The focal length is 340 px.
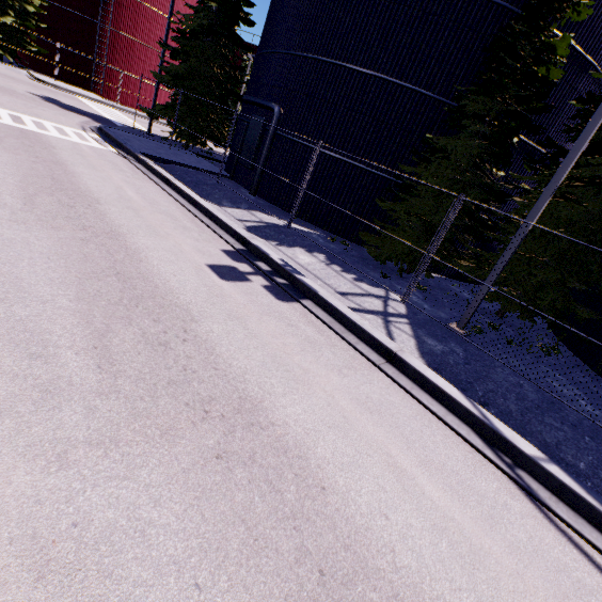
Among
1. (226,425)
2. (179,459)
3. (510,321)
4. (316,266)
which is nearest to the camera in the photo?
(179,459)

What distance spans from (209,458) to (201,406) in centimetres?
67

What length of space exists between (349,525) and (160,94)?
146 feet

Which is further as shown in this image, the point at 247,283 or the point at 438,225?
the point at 438,225

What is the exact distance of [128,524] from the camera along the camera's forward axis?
8.20 ft

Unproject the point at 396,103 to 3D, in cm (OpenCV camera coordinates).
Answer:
(358, -746, 1294)

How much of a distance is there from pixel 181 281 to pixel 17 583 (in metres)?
4.65

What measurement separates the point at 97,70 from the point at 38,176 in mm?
34383

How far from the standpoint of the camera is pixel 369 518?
3.34m

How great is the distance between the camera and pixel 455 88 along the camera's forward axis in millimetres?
12493

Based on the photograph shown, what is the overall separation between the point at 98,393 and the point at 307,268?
295 inches

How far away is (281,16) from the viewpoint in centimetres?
1521

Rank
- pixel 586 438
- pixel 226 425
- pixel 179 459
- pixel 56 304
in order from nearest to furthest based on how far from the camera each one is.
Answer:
pixel 179 459, pixel 226 425, pixel 56 304, pixel 586 438

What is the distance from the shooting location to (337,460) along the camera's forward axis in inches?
151

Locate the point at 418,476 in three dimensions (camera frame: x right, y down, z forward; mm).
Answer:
(1393, 2080, 4091)

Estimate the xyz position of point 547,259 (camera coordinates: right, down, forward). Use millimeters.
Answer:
(7173, -1200, 10163)

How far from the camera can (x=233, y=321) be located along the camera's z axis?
5.59 meters

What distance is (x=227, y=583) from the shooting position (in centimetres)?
242

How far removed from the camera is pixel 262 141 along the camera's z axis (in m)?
16.0

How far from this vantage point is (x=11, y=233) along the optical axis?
213 inches

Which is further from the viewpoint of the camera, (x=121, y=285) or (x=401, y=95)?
(x=401, y=95)

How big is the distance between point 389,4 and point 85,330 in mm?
14749

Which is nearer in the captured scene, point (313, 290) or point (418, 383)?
point (418, 383)
